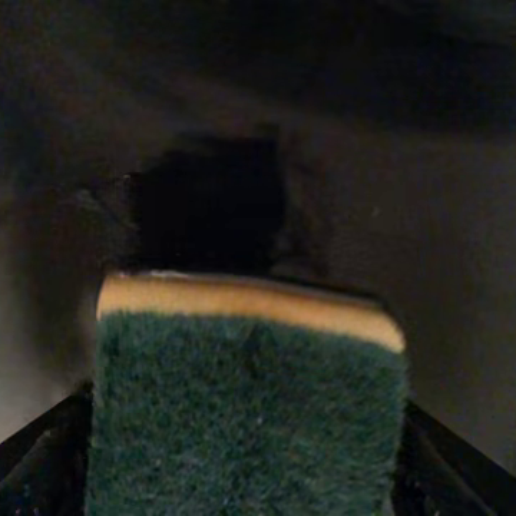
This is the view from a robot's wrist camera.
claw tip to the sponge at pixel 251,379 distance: 2cm.
